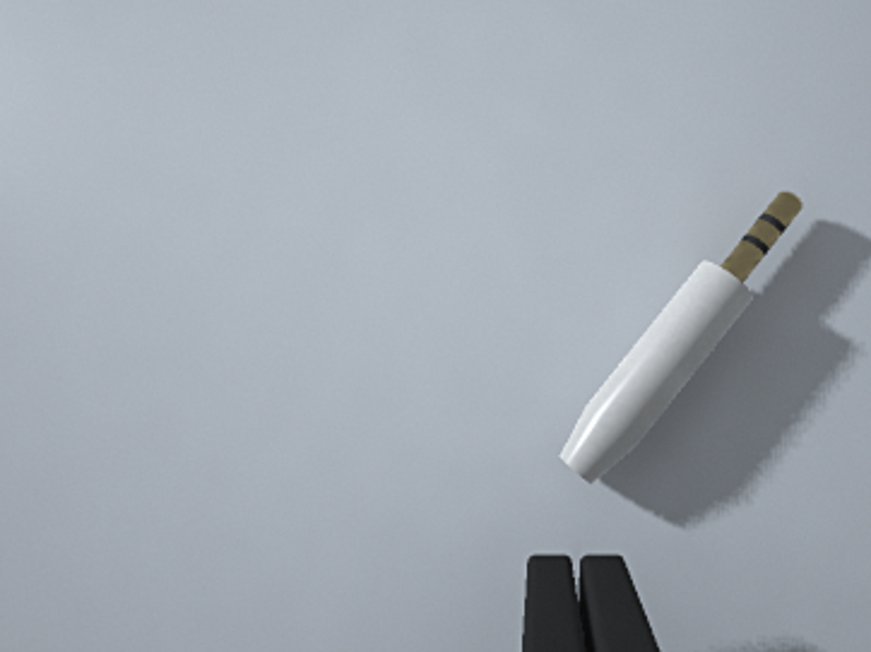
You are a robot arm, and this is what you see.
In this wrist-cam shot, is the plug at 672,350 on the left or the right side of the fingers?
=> right
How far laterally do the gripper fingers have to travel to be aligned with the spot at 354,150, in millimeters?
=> left: 30 millimeters
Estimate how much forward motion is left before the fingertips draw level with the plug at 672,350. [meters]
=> 0.013 meters
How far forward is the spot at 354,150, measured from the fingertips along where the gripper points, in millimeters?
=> 40 millimeters
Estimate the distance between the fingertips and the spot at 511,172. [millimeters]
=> 59 millimeters
